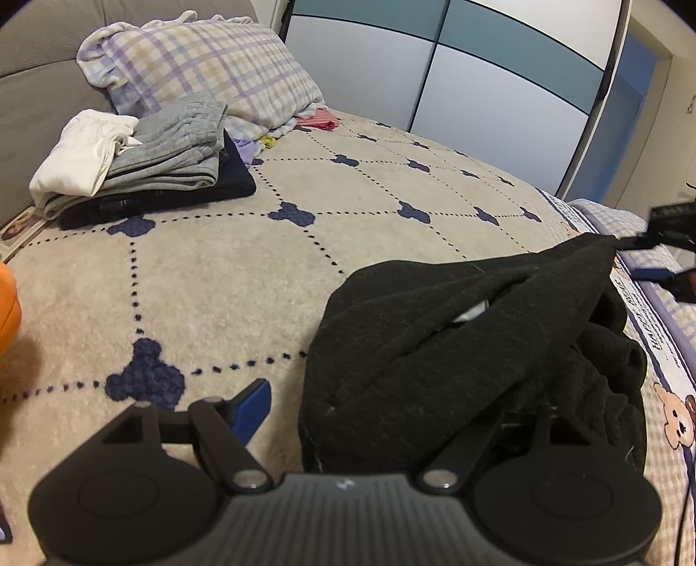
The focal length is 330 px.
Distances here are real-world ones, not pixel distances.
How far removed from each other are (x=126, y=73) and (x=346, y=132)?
25.03 inches

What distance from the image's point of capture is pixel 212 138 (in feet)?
1.100

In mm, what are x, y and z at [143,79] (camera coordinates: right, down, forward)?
(-352, -397, 380)

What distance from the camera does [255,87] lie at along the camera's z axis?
0.555 m

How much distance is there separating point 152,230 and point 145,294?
111 millimetres

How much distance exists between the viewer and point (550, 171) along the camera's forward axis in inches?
53.53

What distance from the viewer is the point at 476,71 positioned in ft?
3.810

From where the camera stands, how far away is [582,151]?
1238 millimetres

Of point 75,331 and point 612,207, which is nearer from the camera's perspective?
point 75,331

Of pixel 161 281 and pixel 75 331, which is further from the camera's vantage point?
pixel 161 281

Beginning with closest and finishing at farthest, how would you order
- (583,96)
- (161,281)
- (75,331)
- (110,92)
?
(75,331), (161,281), (110,92), (583,96)

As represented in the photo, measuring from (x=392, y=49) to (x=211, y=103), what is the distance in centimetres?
133.4

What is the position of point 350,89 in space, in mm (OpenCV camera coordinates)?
(31, -1091, 1380)

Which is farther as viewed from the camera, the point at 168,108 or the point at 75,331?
the point at 168,108

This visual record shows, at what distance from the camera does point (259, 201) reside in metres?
0.421

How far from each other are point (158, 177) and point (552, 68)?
1.748 metres

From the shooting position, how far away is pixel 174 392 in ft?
0.636

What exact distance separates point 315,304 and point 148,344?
0.148m

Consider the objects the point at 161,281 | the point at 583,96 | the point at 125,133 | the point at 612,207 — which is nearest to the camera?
the point at 161,281

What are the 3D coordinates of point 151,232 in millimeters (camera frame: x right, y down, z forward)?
(-217, -82, 312)

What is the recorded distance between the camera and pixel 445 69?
47.34 inches

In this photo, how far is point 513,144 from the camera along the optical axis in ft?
4.392

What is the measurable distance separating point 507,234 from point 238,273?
0.508 metres
